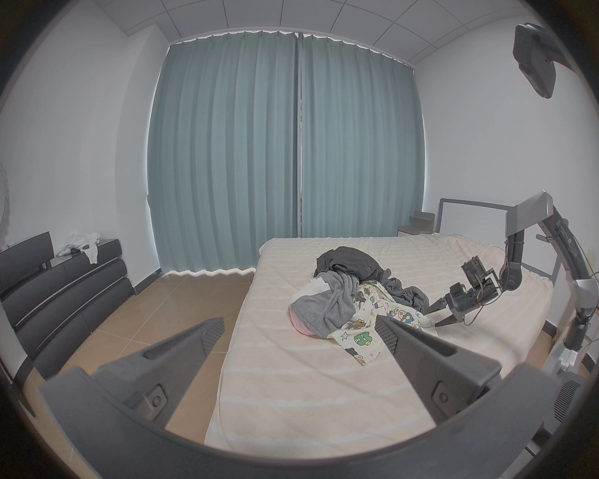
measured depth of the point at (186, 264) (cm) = 161.6
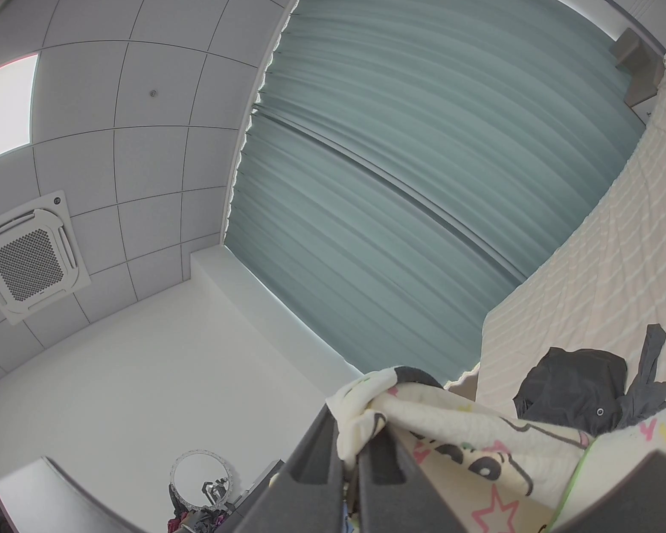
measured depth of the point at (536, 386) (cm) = 31.7
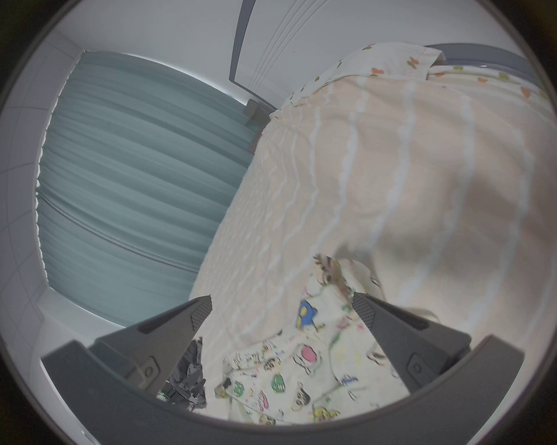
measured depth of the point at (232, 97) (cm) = 105.2
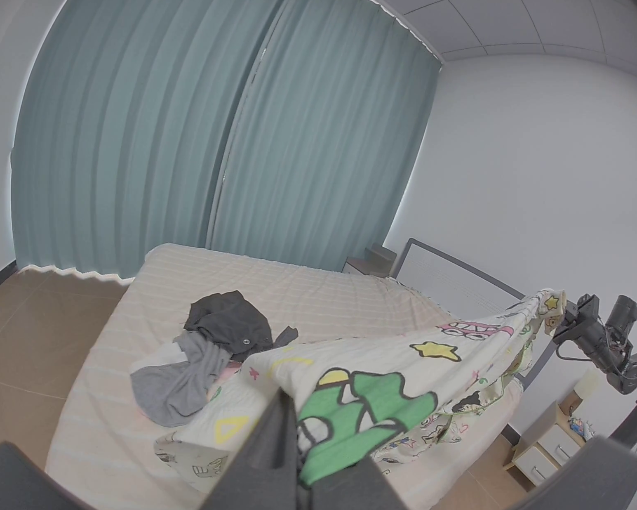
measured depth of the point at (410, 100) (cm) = 176.7
